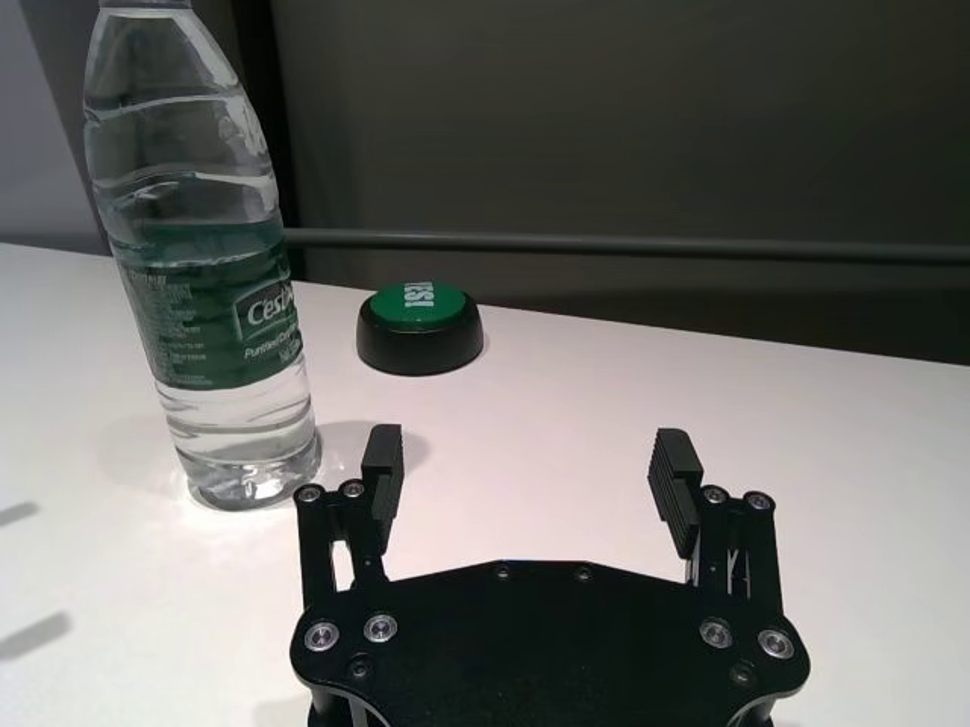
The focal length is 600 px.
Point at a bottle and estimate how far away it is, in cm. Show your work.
Position in the image: (184, 182)
Edges: (118, 267), (281, 230)
Apparent size = √((281 − 118)² + (267 − 230)²) = 167 px
Real size ≈ 5.9 cm
Distance from the camera = focal length × real size ÷ apparent size = 600 × 5.9 ÷ 167 = 21.2 cm
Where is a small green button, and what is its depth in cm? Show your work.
Position in the image: (413, 303)
Edges: (370, 305), (464, 305)
Apparent size = 464 − 370 = 94 px
Real size ≈ 6.0 cm
Distance from the camera = focal length × real size ÷ apparent size = 600 × 6.0 ÷ 94 = 38.3 cm
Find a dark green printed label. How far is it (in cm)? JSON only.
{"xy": [217, 324], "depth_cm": 22.5}
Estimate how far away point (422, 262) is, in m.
0.974
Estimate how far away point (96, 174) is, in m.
0.199
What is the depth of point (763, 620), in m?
0.107
